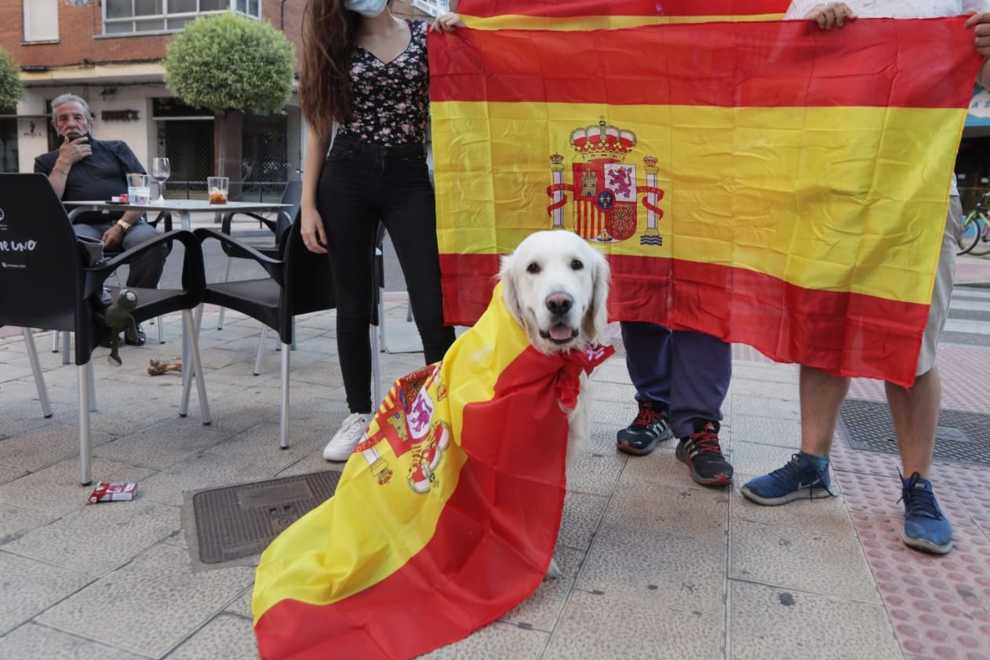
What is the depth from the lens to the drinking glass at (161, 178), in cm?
495.7
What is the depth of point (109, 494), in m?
2.52
